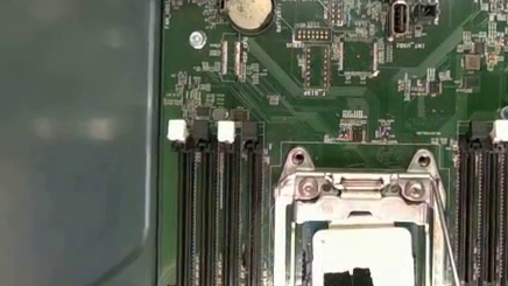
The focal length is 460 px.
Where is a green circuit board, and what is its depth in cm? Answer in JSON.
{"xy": [350, 81], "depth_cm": 20.8}
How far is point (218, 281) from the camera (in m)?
0.204
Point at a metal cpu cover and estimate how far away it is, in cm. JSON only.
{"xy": [360, 206], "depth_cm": 19.9}
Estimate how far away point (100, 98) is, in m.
0.158
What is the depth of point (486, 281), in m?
0.204
